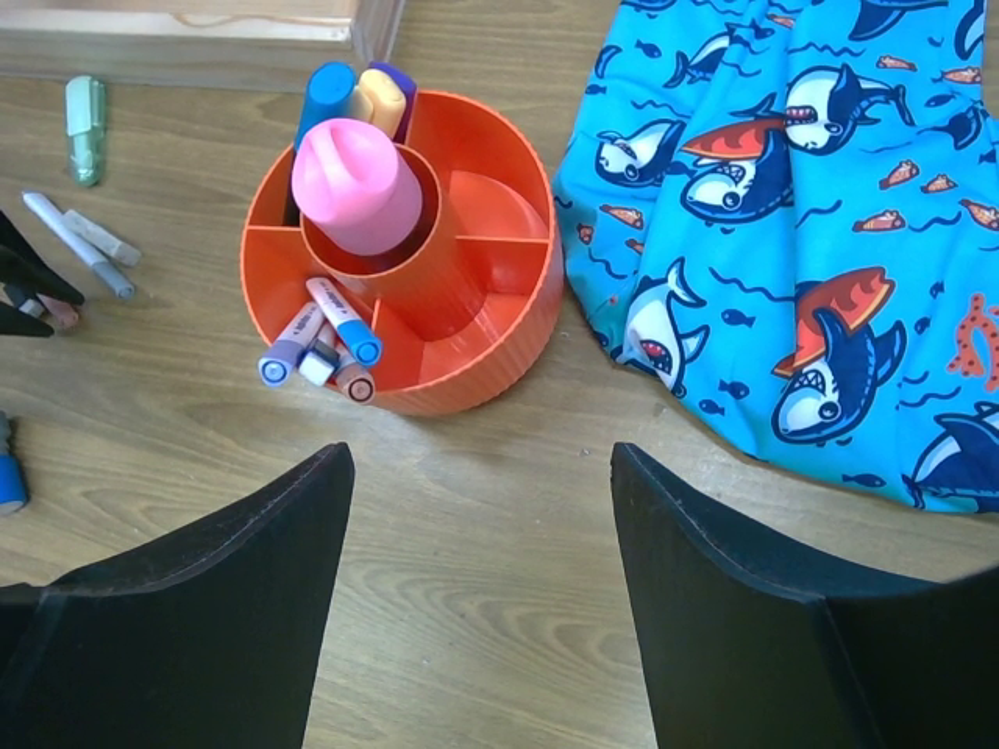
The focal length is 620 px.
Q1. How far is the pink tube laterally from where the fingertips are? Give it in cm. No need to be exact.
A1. left: 5

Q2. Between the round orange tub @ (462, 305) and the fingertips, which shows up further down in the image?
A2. the fingertips

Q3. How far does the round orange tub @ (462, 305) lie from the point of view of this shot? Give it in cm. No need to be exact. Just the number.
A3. 31

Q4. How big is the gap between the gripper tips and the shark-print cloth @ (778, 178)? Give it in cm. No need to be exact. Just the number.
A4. 25

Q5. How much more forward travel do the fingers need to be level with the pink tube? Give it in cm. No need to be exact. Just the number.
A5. 11

